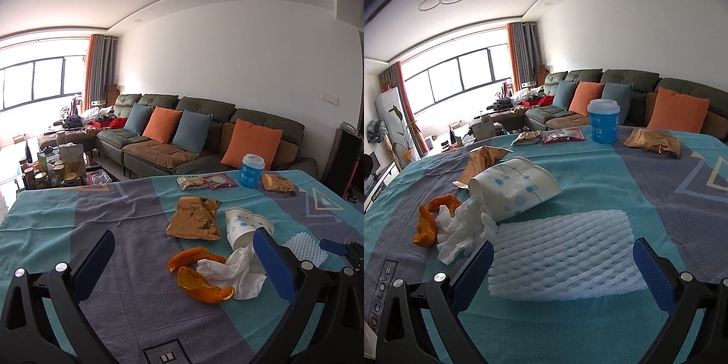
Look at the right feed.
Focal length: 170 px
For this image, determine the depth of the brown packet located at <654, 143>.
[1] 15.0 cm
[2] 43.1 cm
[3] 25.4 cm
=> [3] 25.4 cm
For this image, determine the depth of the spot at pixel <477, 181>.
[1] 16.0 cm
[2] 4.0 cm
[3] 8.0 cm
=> [1] 16.0 cm
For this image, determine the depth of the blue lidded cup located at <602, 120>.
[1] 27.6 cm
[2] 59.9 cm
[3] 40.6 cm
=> [1] 27.6 cm
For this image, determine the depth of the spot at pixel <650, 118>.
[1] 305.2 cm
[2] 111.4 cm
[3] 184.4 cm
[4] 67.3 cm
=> [2] 111.4 cm
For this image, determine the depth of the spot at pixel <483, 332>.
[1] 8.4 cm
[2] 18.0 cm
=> [1] 8.4 cm
